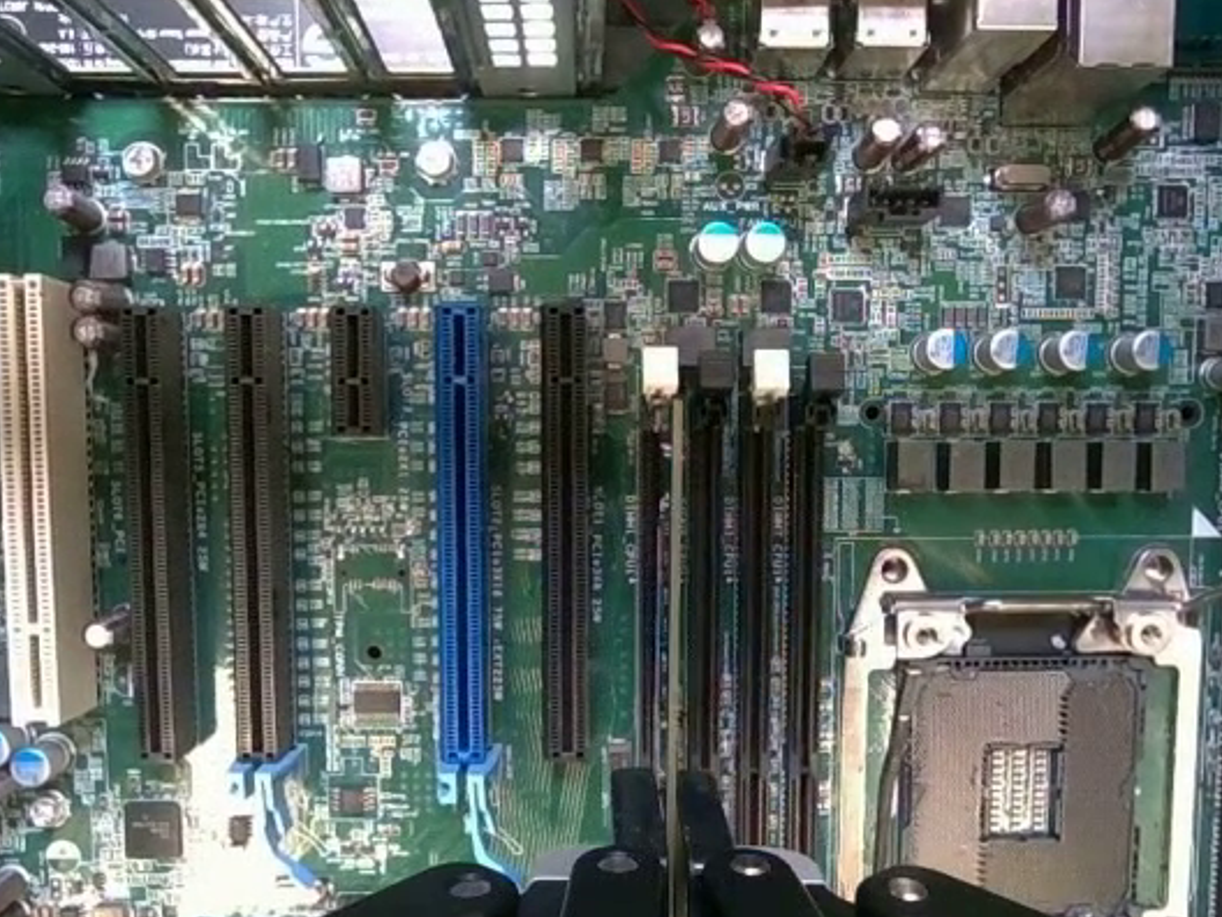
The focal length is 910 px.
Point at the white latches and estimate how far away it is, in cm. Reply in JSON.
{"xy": [660, 373], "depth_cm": 16.6}
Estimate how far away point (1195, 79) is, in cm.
18.2
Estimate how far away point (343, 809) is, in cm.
18.8
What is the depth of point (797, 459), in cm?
18.2
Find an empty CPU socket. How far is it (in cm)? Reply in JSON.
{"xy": [1024, 779], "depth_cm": 18.9}
